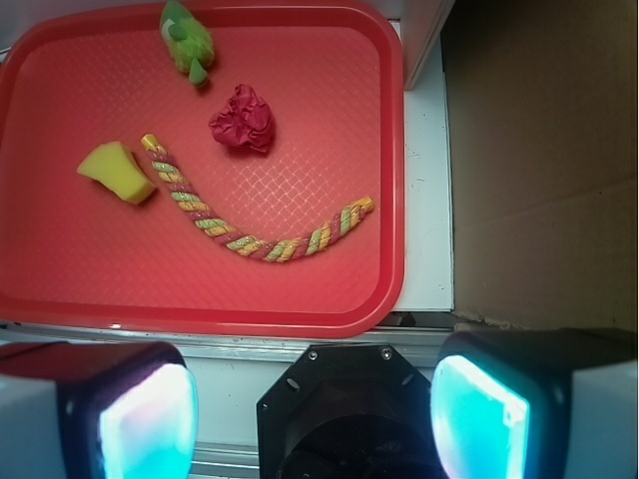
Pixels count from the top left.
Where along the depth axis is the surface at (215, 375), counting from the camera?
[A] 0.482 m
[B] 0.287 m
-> B
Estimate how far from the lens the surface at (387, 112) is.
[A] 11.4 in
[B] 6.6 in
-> A
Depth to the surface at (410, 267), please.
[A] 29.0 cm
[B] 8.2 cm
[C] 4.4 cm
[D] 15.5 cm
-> A
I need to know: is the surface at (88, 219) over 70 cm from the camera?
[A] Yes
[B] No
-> B
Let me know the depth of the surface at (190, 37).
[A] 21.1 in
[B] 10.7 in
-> B
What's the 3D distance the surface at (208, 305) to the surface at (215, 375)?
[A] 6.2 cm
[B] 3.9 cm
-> A
